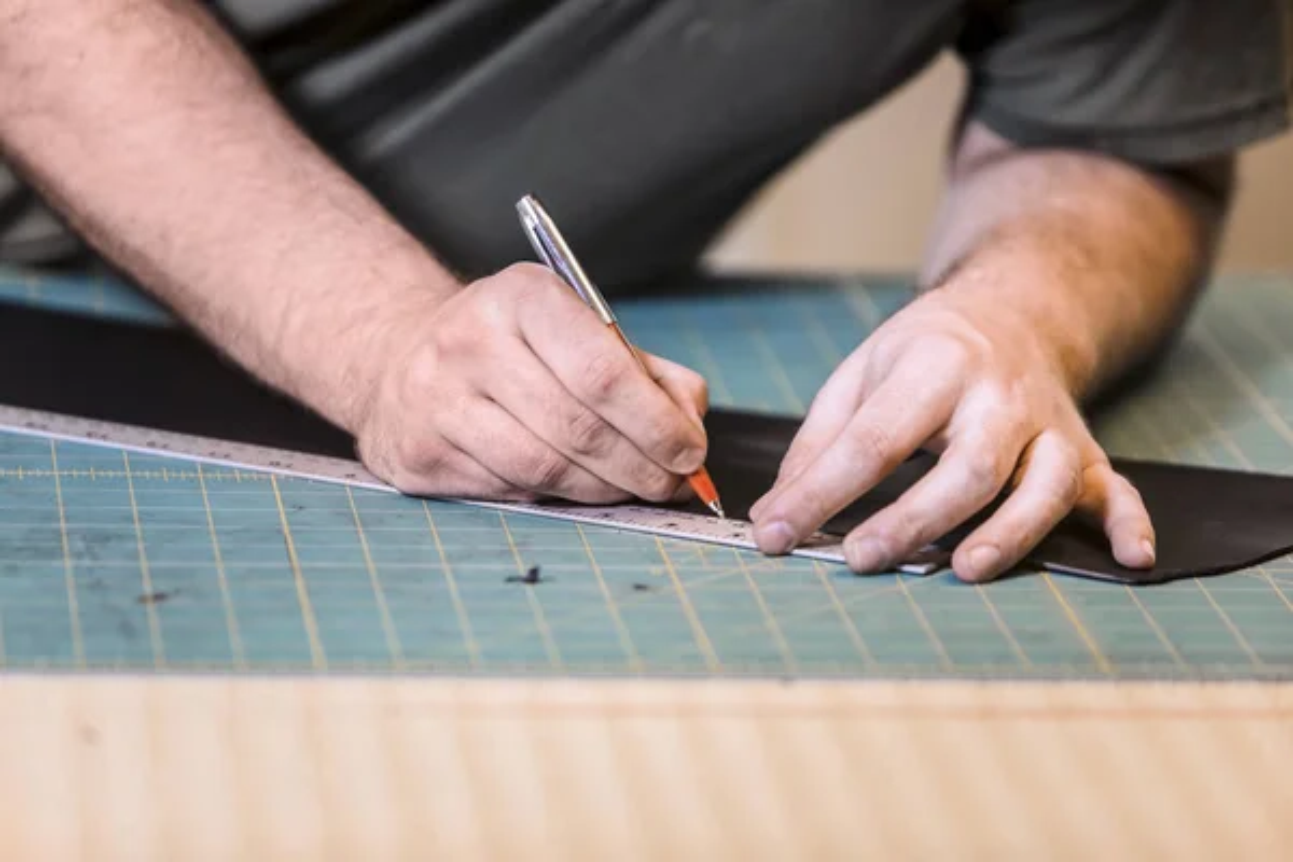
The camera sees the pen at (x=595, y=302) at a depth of 36.5 inches.
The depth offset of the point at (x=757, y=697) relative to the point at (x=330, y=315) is -6.5 inches.
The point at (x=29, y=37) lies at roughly 40.7 inches from the camera.
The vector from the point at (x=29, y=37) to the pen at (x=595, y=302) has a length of 10.2 inches.
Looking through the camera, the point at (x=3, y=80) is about 41.1 inches away.
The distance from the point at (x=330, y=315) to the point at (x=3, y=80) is 6.6 inches.
